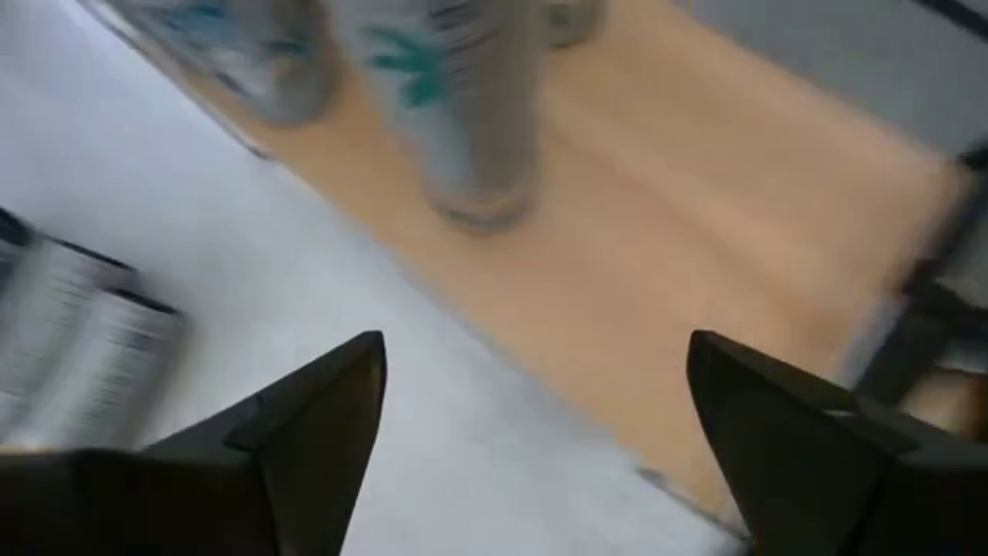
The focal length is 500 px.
Only counting the approach direction, the can at column 64, row 272 is forward of the fingertip plane by 236 millimetres.
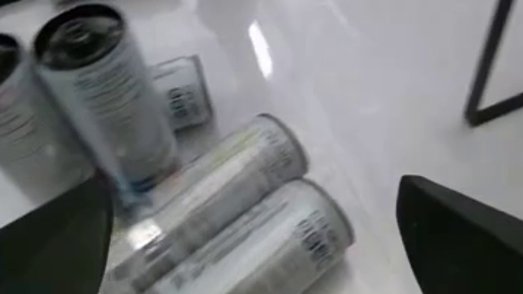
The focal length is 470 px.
Only counting the approach direction, the black-topped can at column 88, row 56 is forward of the fingertip plane by 150 millimetres.
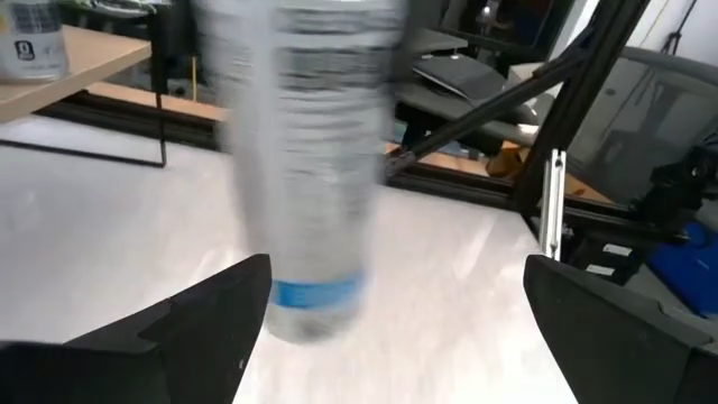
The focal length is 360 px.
Only counting the approach direction, the silver canned beverage is forward of the fingertip plane by 162 millimetres.
